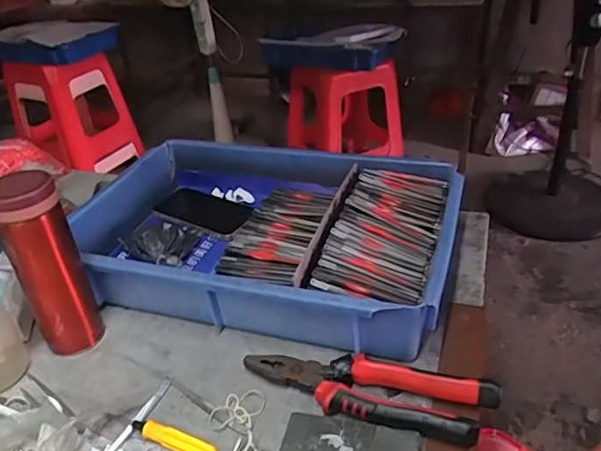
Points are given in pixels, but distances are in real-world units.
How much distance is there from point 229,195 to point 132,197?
0.464 feet

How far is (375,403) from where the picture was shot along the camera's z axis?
45.2 cm

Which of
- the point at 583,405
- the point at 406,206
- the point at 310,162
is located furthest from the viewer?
the point at 583,405

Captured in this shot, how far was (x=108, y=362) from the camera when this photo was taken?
55.4 centimetres

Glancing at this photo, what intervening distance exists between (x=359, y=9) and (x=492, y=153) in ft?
2.922

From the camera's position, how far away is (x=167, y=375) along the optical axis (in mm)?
528

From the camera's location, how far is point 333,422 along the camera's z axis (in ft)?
1.437

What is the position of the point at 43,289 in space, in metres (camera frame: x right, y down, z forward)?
(-0.249, 0.062, 0.526)

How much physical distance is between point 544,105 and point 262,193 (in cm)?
183.9

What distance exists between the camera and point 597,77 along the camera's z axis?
2.087 meters

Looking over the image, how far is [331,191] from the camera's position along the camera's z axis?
751 mm

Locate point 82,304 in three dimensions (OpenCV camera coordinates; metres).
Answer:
(-0.227, 0.083, 0.564)

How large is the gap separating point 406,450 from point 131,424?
23.9 cm

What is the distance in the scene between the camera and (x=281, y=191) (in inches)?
30.17

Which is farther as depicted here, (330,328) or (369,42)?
(369,42)

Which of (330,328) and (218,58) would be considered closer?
(330,328)

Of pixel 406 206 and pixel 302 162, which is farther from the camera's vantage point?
pixel 302 162

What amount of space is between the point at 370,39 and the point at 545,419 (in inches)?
56.07

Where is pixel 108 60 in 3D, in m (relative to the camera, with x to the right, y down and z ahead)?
(-0.803, -0.693, 2.269)

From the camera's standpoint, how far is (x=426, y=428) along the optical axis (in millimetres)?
443

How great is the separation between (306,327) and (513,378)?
0.915 meters

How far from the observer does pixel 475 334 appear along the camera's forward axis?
1.850 feet

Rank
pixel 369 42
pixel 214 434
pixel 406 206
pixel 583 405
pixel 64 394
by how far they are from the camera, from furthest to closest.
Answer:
pixel 369 42, pixel 583 405, pixel 406 206, pixel 64 394, pixel 214 434
